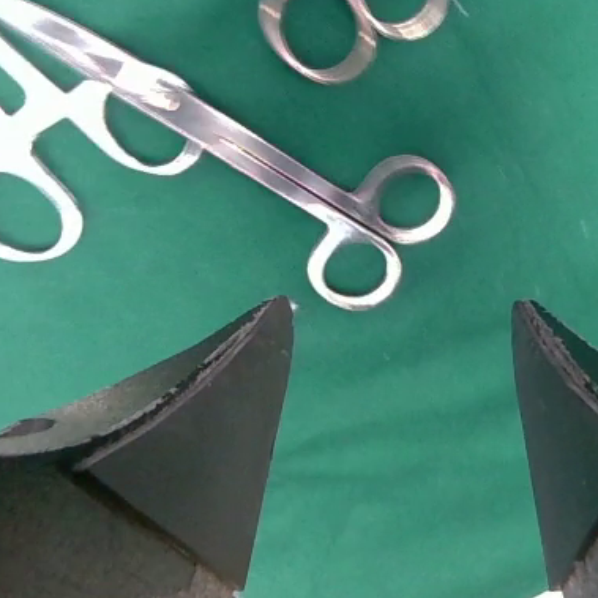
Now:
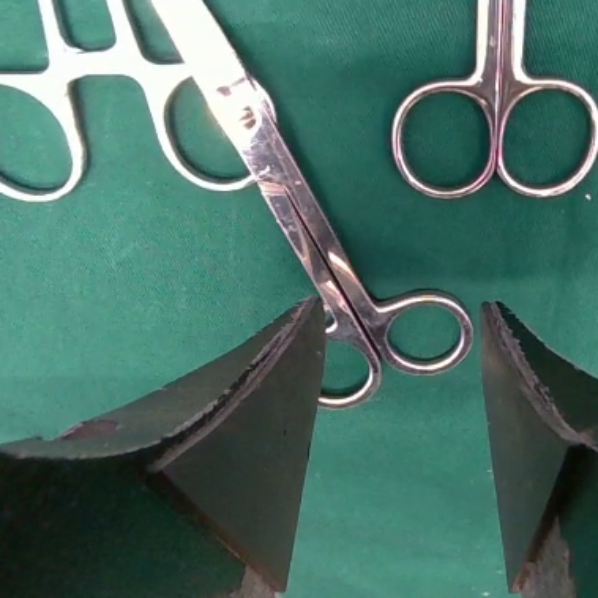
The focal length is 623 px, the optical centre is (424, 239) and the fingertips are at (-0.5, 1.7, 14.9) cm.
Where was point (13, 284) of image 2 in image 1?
[79, 328]
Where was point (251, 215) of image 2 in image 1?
[219, 177]
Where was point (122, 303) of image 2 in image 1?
[165, 301]
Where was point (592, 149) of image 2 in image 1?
out of view
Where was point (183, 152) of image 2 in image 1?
[139, 154]
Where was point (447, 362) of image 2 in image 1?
[442, 216]
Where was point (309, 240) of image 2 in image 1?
[273, 172]
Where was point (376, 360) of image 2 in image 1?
[384, 243]
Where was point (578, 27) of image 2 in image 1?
out of view
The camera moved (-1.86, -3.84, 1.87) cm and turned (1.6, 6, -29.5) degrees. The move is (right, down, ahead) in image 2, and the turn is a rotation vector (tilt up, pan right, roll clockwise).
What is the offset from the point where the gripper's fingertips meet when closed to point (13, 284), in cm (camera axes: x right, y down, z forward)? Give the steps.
In image 1: (79, 328)
Lens distortion: small
Corrected for the turn = (79, 328) rotated by (-1.6, -6, 29.5) degrees = (-13, 140)
Disparity in y = 140 − 284 = -144 px
Pixels from centre = 140 − 239 = -99 px
Depth = (focal length × move down − pixels from centre × move ahead) / disparity = (623 × (-3.84) − (-99) × 1.87) / (-144) = (-2392.32 − (-185.13)) / (-144) = -2207.19 / (-144) = 15.3 cm
Right of the camera = (x − centre x) × depth / focal length = (13 − 424) × 15.3 / 623 = -10.1 cm
Down from the camera = (y − centre y) × depth / focal length = (284 − 239) × 15.3 / 623 = 1.1 cm
From the fingertips = (right, down, depth) − fingertips = (-10.1, 1.1, 15.3) − (-0.5, 1.7, 14.9) = (-9.6, -0.6, 0.4) cm
If I closed now, would that point be between the fingertips? no
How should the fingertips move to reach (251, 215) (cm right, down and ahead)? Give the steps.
In image 1: (219, 177)
Lens distortion: small
Corrected for the turn = (219, 177) rotated by (-1.6, -6, 29.5) degrees = (204, 79)
Disparity in y = 79 − 215 = -136 px
Pixels from centre = 79 − 239 = -160 px
Depth = (focal length × move down − pixels from centre × move ahead) / disparity = (623 × (-3.84) − (-160) × 1.87) / (-136) = (-2392.32 − (-299.2)) / (-136) = -2093.12 / (-136) = 15.4 cm
Right of the camera = (x − centre x) × depth / focal length = (251 − 424) × 15.4 / 623 = -4.3 cm
Down from the camera = (y − centre y) × depth / focal length = (215 − 239) × 15.4 / 623 = -0.6 cm
From the fingertips = (right, down, depth) − fingertips = (-4.3, -0.6, 15.4) − (-0.5, 1.7, 14.9) = (-3.8, -2.3, 0.5) cm
If I closed now, would that point be between the fingertips? no
